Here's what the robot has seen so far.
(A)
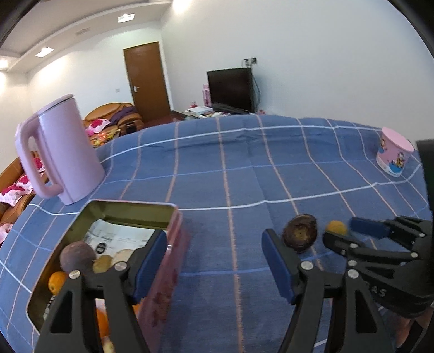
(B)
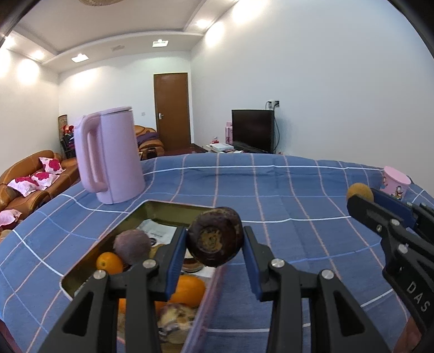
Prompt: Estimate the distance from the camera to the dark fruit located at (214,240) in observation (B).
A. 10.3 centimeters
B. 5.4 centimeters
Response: A. 10.3 centimeters

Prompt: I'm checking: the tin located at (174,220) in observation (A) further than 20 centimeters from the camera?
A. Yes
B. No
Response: B. No

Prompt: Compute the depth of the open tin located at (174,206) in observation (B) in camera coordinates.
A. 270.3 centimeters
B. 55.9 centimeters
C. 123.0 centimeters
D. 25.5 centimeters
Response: D. 25.5 centimeters

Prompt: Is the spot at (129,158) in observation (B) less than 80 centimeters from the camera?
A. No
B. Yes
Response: B. Yes

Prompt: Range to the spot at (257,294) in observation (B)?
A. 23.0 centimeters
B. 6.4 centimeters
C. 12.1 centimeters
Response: B. 6.4 centimeters

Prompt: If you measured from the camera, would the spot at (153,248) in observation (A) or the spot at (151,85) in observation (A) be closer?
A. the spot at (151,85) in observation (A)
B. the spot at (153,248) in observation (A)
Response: B. the spot at (153,248) in observation (A)

